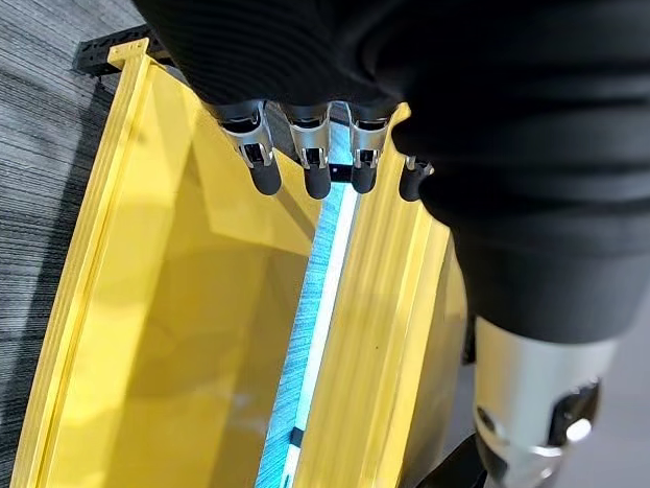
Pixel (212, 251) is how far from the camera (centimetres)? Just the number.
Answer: 44
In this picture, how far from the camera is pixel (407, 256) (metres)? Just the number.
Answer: 0.15
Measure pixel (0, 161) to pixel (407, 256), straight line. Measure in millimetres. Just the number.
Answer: 540
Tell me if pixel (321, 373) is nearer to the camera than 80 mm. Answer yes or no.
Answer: no
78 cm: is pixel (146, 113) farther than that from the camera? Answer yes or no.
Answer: no
